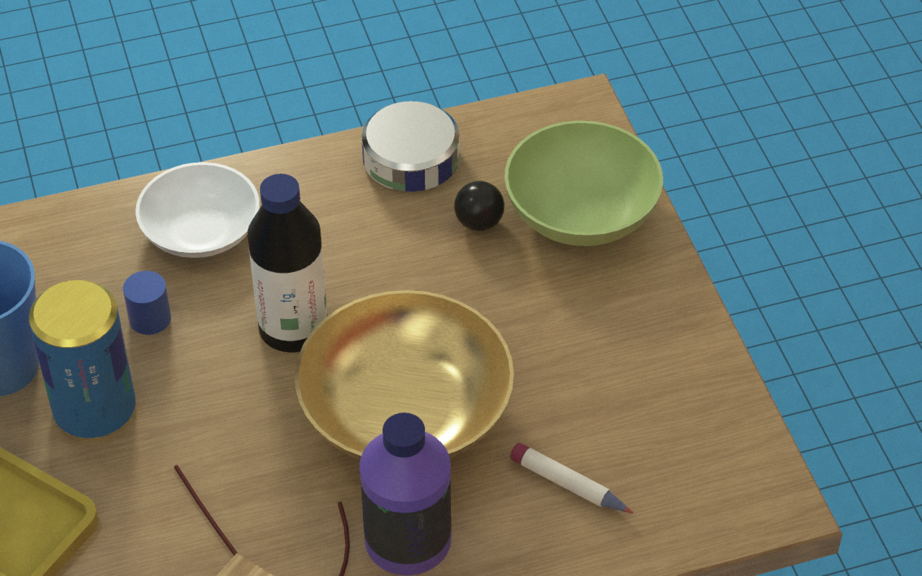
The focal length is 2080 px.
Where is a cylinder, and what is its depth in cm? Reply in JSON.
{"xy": [147, 302], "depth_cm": 167.1}
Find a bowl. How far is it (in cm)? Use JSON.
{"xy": [404, 370], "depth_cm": 167.1}
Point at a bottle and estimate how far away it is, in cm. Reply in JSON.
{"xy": [406, 497], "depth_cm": 147.6}
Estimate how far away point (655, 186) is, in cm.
176.3
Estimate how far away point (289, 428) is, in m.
1.638
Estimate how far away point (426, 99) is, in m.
2.750
